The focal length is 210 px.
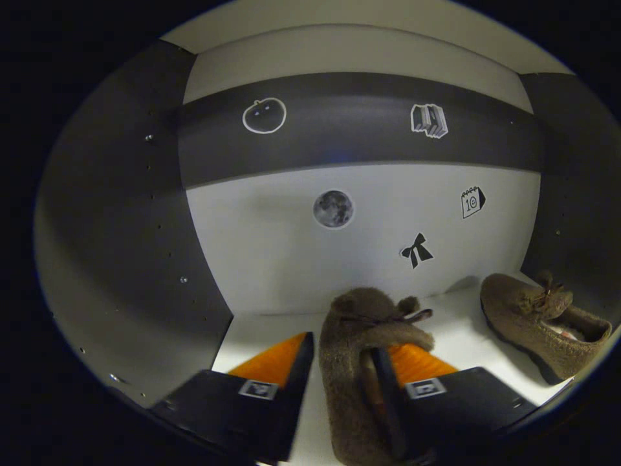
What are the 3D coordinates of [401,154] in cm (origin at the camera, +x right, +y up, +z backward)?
(8.3, 8.5, -16.7)

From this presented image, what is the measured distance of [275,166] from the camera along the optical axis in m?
0.18

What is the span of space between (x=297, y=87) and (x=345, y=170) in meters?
0.11

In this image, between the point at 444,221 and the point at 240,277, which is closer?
the point at 444,221

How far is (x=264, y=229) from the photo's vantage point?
0.21 m

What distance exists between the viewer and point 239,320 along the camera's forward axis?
0.840ft

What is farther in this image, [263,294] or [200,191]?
[263,294]

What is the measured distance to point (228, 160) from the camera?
18.0cm

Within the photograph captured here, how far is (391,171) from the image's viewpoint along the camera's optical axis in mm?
175

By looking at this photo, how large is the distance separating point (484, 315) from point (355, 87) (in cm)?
34.3

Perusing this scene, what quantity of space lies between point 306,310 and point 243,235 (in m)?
0.13

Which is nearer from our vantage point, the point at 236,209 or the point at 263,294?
the point at 236,209

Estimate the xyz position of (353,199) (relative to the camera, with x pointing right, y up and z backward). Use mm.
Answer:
(40, 36, -188)

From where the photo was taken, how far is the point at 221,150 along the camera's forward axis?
17.7 cm

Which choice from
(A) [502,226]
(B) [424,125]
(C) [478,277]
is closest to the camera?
(B) [424,125]

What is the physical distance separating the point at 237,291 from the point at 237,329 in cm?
6.3

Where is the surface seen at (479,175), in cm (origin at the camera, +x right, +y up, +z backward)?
(18.2, 7.5, -16.3)

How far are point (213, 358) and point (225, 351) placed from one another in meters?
0.02

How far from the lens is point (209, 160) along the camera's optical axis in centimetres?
18.0

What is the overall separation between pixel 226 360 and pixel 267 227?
186mm

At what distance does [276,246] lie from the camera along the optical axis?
213 mm

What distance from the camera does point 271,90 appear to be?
15.2 centimetres

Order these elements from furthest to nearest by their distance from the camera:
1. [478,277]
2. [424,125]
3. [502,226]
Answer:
[478,277] > [502,226] > [424,125]
